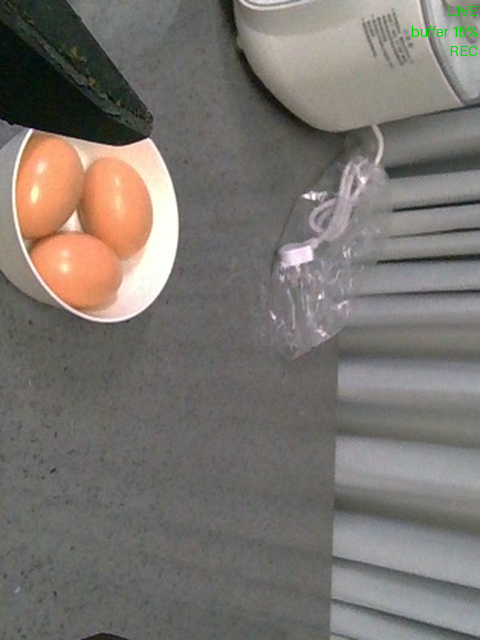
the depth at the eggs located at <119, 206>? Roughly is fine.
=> It's about 36 centimetres away.
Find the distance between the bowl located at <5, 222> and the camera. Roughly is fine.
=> 30 centimetres or so.
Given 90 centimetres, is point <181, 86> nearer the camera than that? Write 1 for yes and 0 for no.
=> 1
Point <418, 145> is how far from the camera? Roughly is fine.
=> Its depth is about 69 centimetres.
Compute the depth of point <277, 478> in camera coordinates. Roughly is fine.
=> Around 60 centimetres.
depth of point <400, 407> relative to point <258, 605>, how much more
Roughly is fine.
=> About 14 centimetres further away.
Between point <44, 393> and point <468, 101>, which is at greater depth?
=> Point <468, 101>, I'd say.
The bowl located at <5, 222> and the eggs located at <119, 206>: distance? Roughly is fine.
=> 7 centimetres
